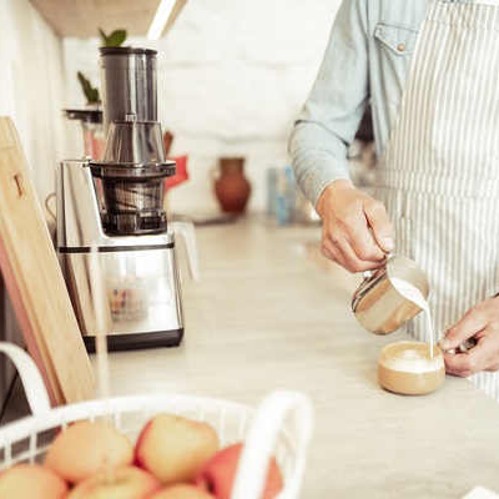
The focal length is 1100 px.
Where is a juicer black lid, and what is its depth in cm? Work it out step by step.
Pixel: (127, 50)
Edges: (100, 50), (156, 51)
Span in pixels = √((156 - 100)² + (51 - 50)²) = 56 px
True span ≈ 8.2 cm
Depth = focal length · true span / span in pixels = 1100 · 8.2 / 56 = 161.1 cm
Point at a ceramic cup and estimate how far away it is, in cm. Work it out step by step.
Pixel: (411, 368)
Edges: (378, 366), (444, 371)
Span in pixels = √((444 - 378)² + (371 - 366)²) = 66 px
True span ≈ 8.3 cm
Depth = focal length · true span / span in pixels = 1100 · 8.3 / 66 = 138.3 cm
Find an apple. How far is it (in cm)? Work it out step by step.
Pixel: (87, 450)
Edges: (44, 460), (131, 442)
Span in pixels = √((131 - 44)² + (460 - 442)²) = 89 px
True span ≈ 8.5 cm
Depth = focal length · true span / span in pixels = 1100 · 8.5 / 89 = 105.1 cm
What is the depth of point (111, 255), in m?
1.48
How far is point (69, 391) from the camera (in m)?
1.25
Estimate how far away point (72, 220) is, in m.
1.47
